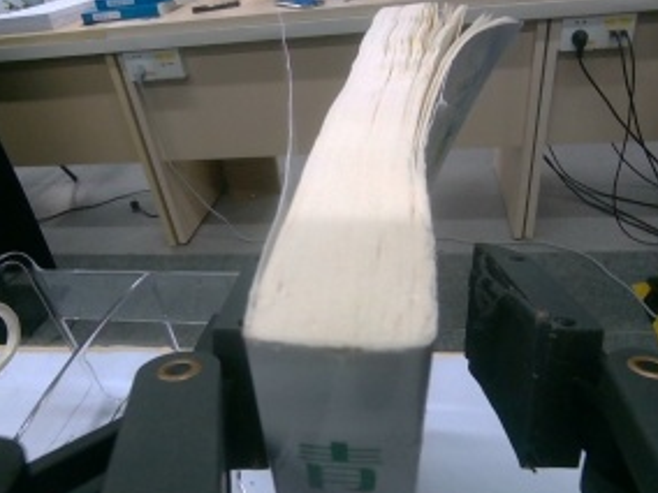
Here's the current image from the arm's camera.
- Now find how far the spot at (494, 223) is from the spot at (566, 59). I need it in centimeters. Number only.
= 58.5
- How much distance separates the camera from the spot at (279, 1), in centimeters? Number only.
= 140.5
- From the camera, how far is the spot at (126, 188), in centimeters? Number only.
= 220.1
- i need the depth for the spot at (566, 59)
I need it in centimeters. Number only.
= 126.2
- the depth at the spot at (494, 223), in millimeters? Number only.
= 1688
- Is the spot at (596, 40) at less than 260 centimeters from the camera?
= Yes
